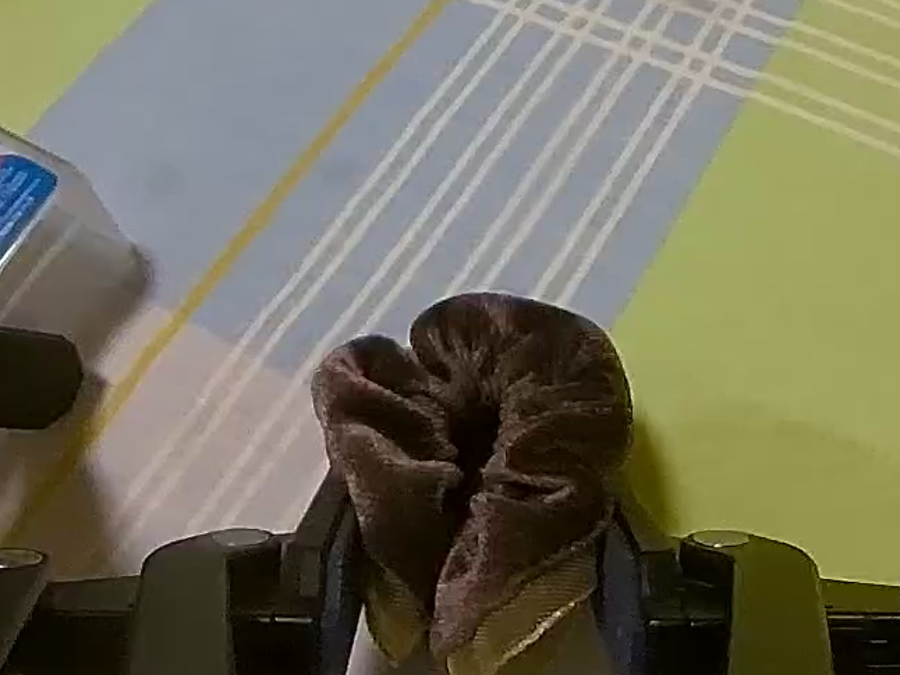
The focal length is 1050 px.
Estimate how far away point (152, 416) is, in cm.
18.8
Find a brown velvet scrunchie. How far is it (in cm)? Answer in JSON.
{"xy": [474, 447], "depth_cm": 12.6}
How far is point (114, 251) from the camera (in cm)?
20.0
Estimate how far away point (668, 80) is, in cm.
21.4
